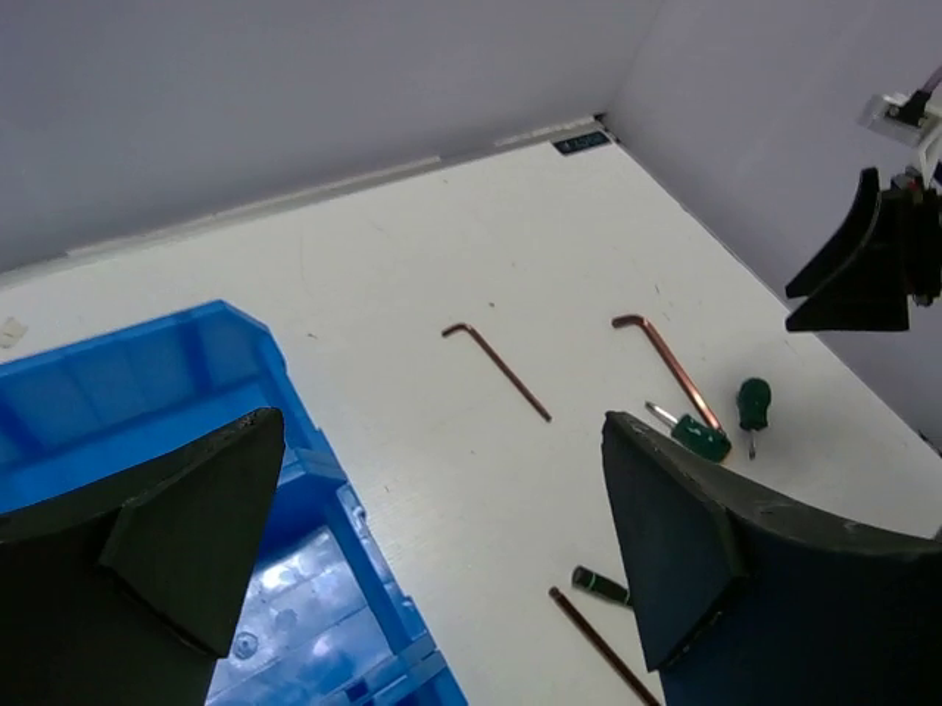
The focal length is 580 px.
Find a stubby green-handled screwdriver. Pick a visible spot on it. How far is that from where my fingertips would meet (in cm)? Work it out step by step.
Where the fingertips would meet: at (439, 423), depth ~ 14.9 cm
Stubby green-handled screwdriver: at (754, 397), depth ~ 65.0 cm
Ahead = object depth - fingertip depth = 65.0 - 14.9 = 50.1 cm
Right of the fingertips ~ 33.9 cm
Down from the fingertips ~ 2.8 cm
Straight-line distance = sqrt(ahead**2 + right**2 + down**2) = sqrt(50.1**2 + 33.9**2 + 2.8**2) = 60.6 cm
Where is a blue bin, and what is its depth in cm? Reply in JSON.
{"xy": [331, 636], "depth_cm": 44.4}
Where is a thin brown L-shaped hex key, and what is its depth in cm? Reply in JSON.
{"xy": [468, 330], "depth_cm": 63.9}
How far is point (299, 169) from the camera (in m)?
0.686
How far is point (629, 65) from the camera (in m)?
0.903
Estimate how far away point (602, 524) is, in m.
0.551
